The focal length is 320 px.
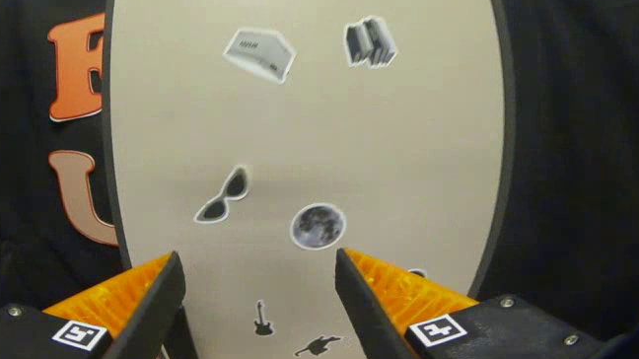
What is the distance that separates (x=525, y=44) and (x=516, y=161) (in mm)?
413

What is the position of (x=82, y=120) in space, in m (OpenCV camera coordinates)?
(-0.553, -0.137, 0.600)

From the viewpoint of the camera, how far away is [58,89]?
22.29 inches

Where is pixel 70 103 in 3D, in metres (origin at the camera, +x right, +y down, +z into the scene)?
(-0.590, -0.185, 0.583)

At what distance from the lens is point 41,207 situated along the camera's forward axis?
607mm

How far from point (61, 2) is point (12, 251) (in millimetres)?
816

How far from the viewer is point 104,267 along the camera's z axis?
685 mm

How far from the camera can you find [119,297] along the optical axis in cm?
10.1

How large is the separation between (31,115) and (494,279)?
148.6cm

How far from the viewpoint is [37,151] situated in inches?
22.74

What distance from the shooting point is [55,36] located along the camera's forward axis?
20.93 inches

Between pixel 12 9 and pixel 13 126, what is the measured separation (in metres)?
0.402

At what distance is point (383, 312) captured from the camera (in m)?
0.106

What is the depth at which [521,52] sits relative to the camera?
0.791 metres

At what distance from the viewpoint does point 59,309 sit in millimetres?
79

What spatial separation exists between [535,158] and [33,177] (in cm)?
145.2

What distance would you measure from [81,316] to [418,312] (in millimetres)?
115

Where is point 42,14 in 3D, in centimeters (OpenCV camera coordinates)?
(-71.7, -46.7, 50.1)
